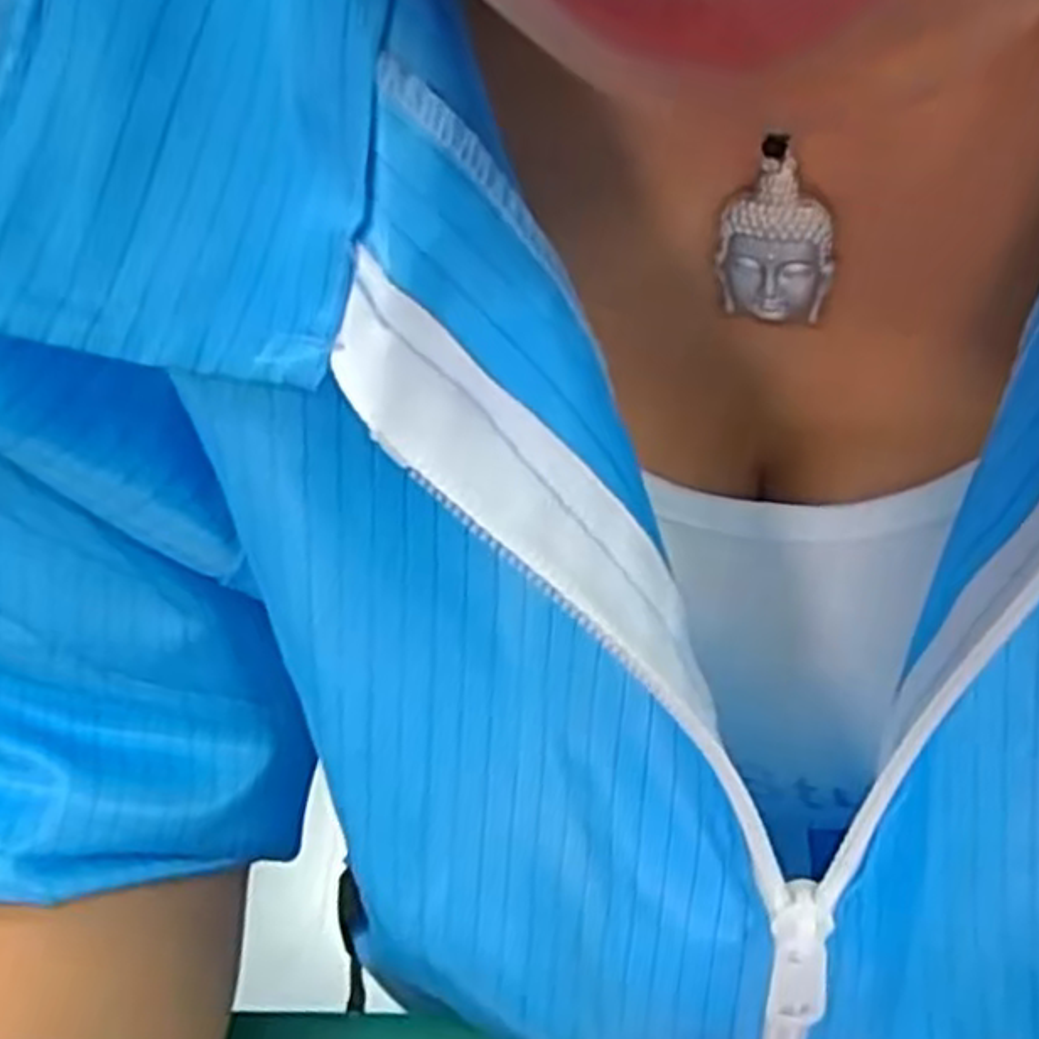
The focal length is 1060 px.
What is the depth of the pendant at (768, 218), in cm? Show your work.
Edge pixels: (775, 133), (775, 325)
Physical span ≈ 3.4 cm
Span in pixels = 325 - 133 = 192 px
Distance from the camera = focal length * physical span / span in pixels = 1060 * 3.4 / 192 = 18.8 cm
